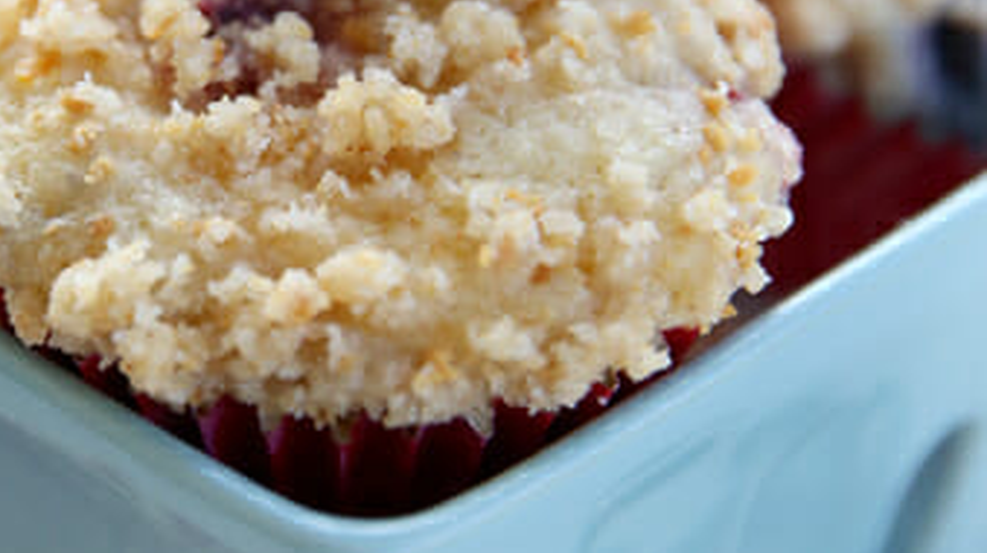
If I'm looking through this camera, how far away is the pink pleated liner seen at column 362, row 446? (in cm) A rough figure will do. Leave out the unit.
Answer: 31
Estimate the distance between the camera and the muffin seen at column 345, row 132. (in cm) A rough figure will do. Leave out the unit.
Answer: 31
